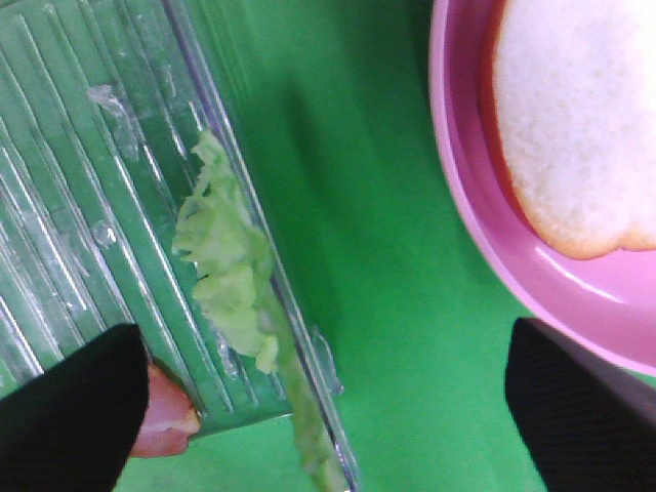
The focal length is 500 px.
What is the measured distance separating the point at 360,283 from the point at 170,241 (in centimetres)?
7.3

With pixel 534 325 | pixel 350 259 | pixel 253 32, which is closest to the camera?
pixel 534 325

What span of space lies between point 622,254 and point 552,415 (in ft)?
0.336

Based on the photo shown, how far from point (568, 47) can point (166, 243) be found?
0.146 meters

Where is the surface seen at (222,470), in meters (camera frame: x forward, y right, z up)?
(0.220, -0.044, -0.107)

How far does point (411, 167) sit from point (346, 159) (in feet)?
0.076

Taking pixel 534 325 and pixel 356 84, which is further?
pixel 356 84

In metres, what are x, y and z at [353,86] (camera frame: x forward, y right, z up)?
(0.171, 0.009, 0.046)

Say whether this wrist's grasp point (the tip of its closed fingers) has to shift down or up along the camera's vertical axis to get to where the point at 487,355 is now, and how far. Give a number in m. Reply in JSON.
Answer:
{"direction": "down", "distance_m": 0.021}

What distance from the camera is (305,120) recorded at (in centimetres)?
17.4

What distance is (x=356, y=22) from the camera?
16.5 cm

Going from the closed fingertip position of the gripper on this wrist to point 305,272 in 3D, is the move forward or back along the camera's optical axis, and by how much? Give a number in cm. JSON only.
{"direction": "forward", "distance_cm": 7.1}

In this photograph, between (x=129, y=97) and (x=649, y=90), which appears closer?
(x=649, y=90)

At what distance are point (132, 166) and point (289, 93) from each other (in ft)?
0.200

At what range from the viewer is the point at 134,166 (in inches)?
7.04

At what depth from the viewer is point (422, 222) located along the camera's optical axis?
0.610 feet

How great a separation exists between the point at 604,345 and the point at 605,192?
49mm

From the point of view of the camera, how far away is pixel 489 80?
0.148m

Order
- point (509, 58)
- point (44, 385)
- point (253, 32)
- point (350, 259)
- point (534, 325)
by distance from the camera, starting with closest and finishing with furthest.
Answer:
point (44, 385), point (534, 325), point (509, 58), point (253, 32), point (350, 259)

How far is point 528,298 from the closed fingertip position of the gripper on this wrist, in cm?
7.2

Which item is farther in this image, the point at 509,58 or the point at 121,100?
the point at 121,100

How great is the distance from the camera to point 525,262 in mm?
167

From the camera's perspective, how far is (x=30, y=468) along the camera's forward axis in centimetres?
7.5

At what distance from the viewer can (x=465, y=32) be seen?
0.482 feet

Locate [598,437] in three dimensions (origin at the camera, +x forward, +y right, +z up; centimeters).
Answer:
(8.7, 4.6, -3.6)

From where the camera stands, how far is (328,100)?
17.3cm

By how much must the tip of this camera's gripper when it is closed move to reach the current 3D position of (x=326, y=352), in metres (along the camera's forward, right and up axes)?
(0.080, 0.000, -0.019)
